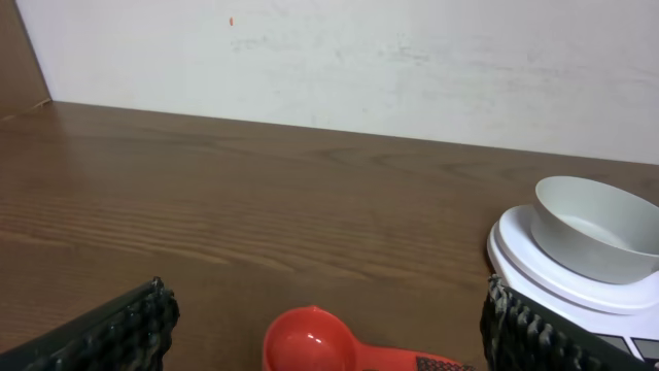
sideways offset of the scale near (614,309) from fingertips:
23 centimeters right
the smooth pale bowl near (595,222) side-to-side offset from the fingertips:
28 centimeters right
gripper move toward the red scoop:
2 centimeters left; 14 centimeters down; 10 centimeters forward
the smooth pale bowl forward offset from the gripper tips along the gripper's axis:
22 centimeters
Hand cam up/down from the gripper's centerline for the scale:
down
